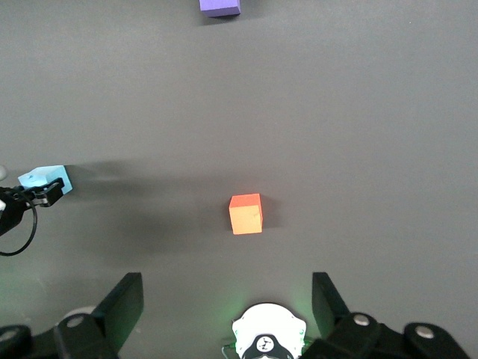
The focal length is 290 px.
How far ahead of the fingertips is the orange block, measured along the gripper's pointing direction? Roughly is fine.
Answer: 42 centimeters.
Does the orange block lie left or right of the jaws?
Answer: Right.
